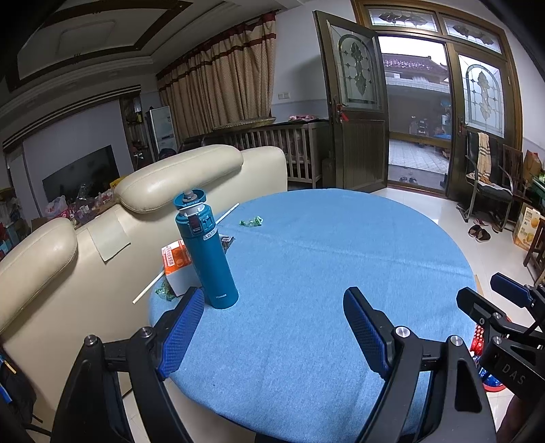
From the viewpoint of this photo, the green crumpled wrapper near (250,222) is 66.9 cm away.
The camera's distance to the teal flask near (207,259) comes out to 31.8 cm.
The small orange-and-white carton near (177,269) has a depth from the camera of 39.6 cm.
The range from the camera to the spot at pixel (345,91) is 155.8 cm.
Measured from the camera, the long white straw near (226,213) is 75.8 cm away.
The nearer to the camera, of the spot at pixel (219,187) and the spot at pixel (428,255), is the spot at pixel (428,255).
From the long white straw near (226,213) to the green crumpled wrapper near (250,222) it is 13.8 cm.
